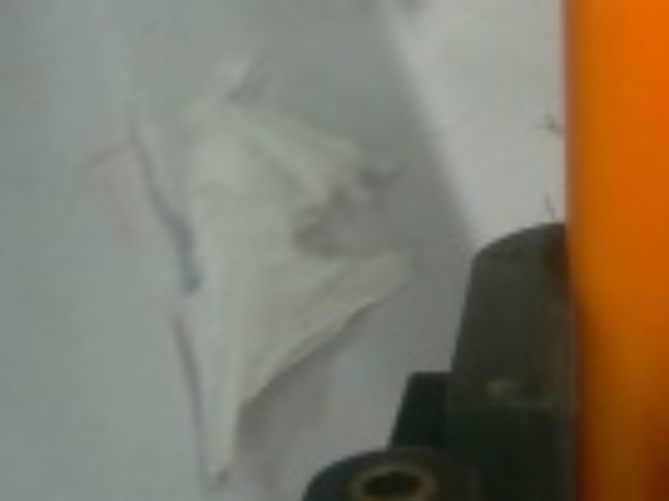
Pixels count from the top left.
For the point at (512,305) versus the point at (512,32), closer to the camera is the point at (512,305).
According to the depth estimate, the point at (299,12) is 25 centimeters from the camera.
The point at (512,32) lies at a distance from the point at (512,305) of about 17 centimeters.
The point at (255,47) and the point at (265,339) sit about 7 centimeters from each other.
